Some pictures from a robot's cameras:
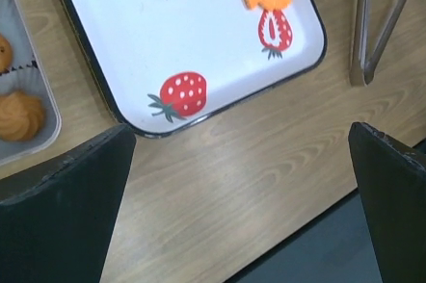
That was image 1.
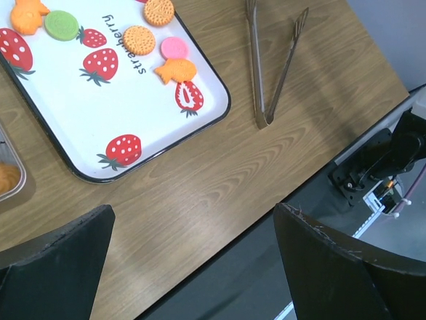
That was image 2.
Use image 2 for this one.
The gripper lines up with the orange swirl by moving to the left.
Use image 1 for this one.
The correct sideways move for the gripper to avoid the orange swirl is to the right.
